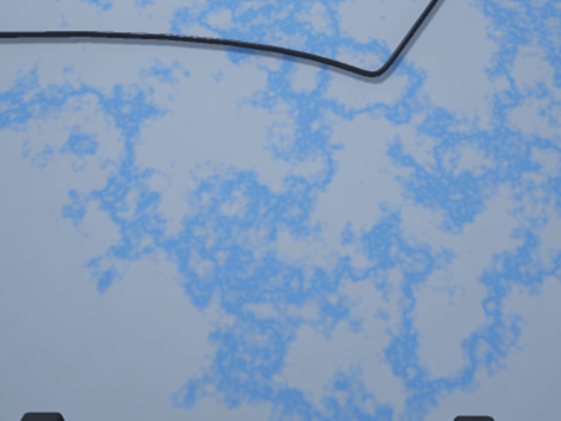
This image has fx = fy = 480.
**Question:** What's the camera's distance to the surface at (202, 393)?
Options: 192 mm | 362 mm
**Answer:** 192 mm

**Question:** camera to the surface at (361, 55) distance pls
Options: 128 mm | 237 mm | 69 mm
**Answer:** 237 mm

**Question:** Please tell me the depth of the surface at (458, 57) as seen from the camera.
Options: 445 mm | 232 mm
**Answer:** 232 mm

